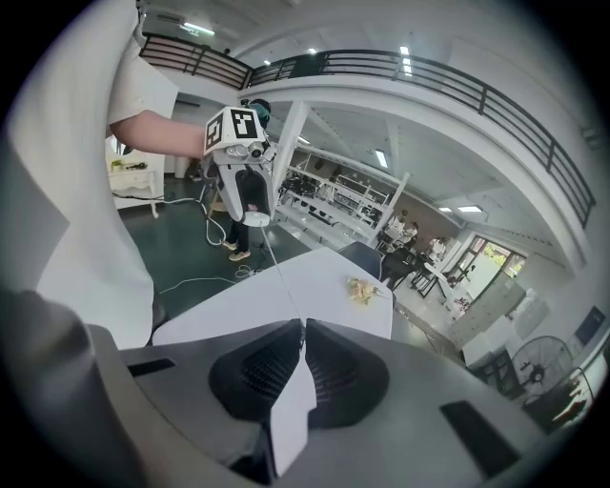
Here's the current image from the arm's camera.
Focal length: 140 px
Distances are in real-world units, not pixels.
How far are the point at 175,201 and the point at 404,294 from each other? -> I'd say 568.6 centimeters.
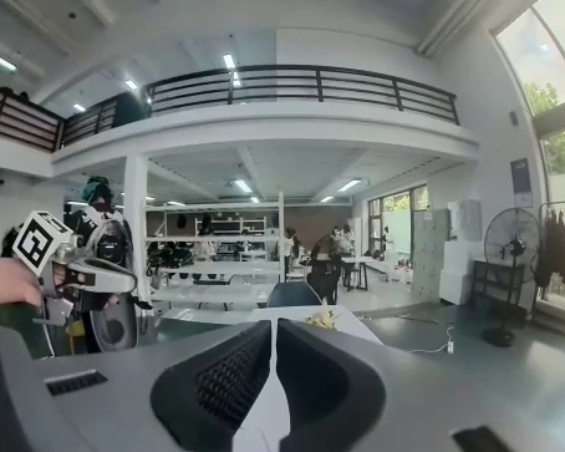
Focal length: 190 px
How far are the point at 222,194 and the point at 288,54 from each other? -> I'd say 430.0 centimeters.
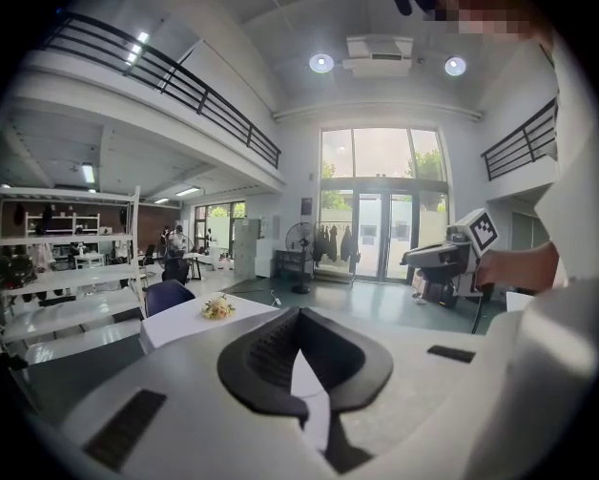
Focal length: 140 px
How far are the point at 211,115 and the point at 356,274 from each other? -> I'd say 508.2 centimeters.
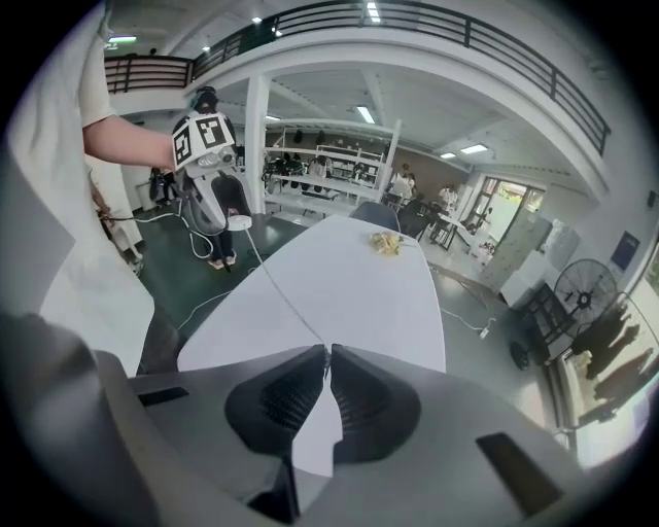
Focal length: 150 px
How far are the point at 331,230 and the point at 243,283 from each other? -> I'd say 57.6 centimeters.
